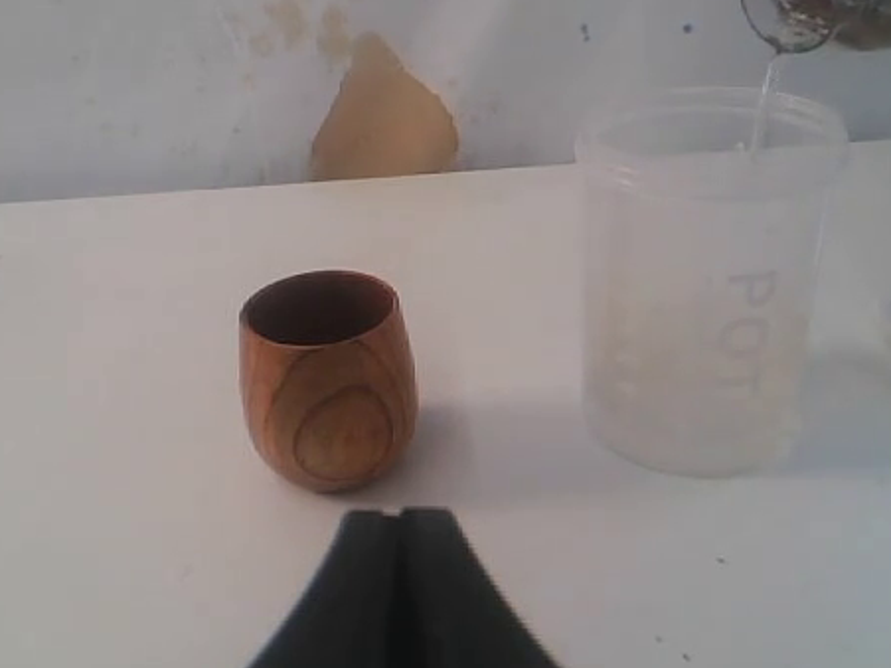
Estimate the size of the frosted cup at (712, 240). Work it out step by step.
True size ≈ 16.1 cm
Edges: (712, 89), (712, 475)
Size in pixels = 475 - 89 = 386 px
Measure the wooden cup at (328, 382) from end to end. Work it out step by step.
True size ≈ 9.2 cm
Edges: (310, 273), (346, 489)
Size in pixels = √((346 - 310)² + (489 - 273)²) = 219 px
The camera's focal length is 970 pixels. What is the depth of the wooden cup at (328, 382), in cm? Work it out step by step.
Depth = focal length × true size / size in pixels = 970 × 9.2 / 219 = 40.7 cm
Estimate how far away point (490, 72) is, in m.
0.703
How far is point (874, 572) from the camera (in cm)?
35.1
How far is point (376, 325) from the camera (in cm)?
40.3
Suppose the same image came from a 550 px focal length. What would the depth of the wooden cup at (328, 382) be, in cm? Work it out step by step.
Depth = focal length × true size / size in pixels = 550 × 9.2 / 219 = 23.1 cm
